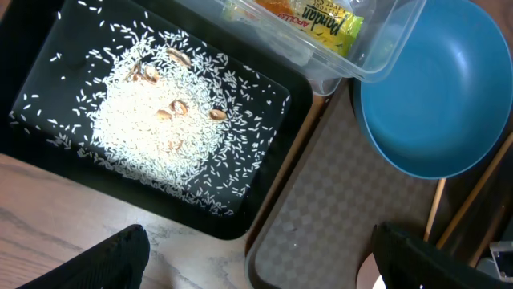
Robot hand: nearer to the light-blue bowl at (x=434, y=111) or to the black tray at (x=30, y=15)?
=> The black tray.
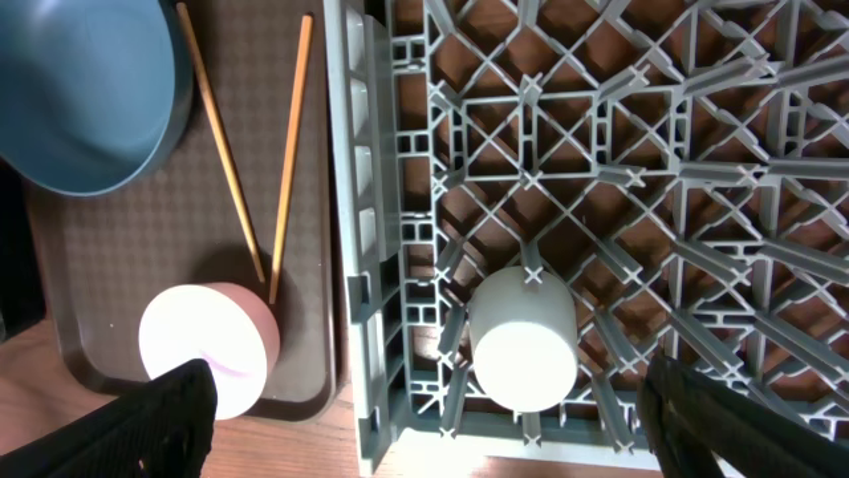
Robot hand: nearer to the light-blue bowl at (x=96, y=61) or to the wooden chopstick at (x=305, y=41)?
=> The wooden chopstick.
